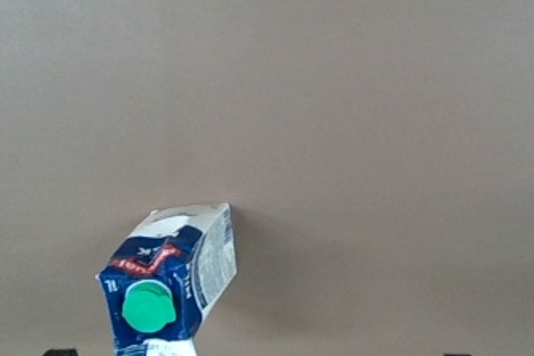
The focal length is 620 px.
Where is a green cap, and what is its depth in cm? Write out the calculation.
Pixel: (150, 310)
Endpoints: (136, 284), (159, 329)
Size in pixels = √((159 − 136)² + (329 − 284)²) = 51 px
Real size ≈ 3.3 cm
Depth = focal length × real size / size in pixels = 620 × 3.3 / 51 = 40.1 cm
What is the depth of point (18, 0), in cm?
56.8
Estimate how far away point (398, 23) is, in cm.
55.9
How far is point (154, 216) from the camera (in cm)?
55.3
